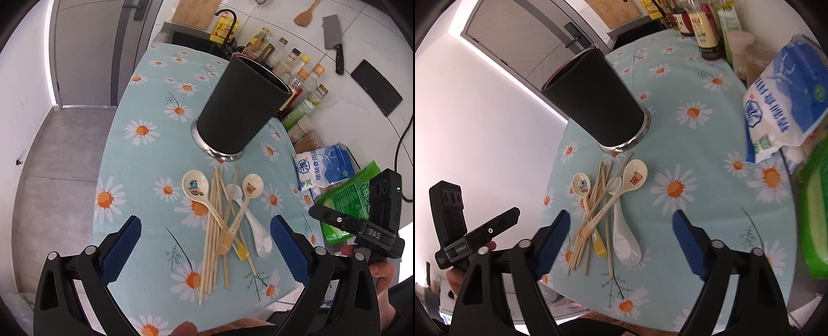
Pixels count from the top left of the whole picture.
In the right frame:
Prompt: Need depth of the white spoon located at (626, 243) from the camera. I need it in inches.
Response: About 7.2 inches

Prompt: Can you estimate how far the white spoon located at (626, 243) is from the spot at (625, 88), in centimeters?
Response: About 22.2 centimeters

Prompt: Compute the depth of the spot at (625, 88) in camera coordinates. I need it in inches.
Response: About 8.8 inches

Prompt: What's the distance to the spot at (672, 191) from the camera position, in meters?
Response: About 0.200 meters

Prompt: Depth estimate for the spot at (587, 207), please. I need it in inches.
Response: About 10.0 inches

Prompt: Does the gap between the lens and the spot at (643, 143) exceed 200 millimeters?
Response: Yep

